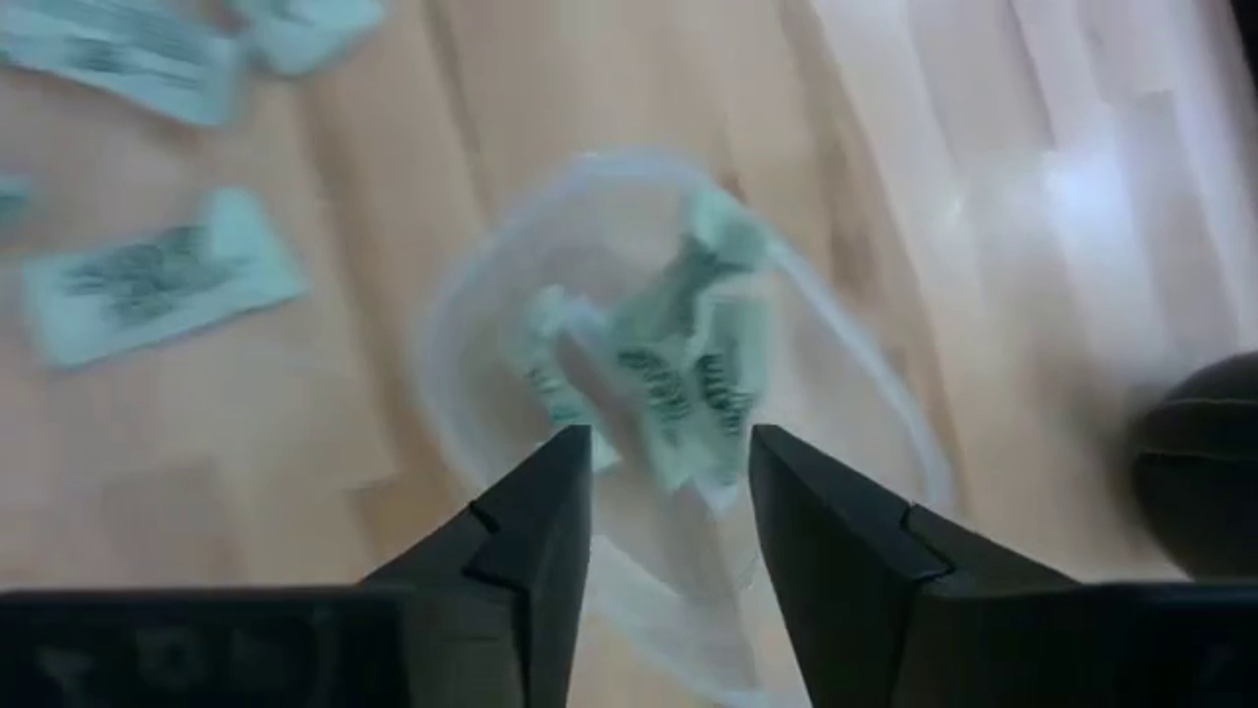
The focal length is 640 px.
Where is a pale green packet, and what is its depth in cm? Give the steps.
Location: (114, 297)
Edge pixels: (144, 239), (176, 334)
Size in pixels = sqrt((176 - 144)**2 + (334 - 239)**2) = 100 px
Actual size ~ 2.5 cm
Distance from the camera = focal length * actual size / size in pixels = 640 * 2.5 / 100 = 16.0 cm
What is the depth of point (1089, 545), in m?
0.249
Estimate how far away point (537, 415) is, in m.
0.193
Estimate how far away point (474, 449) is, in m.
0.187
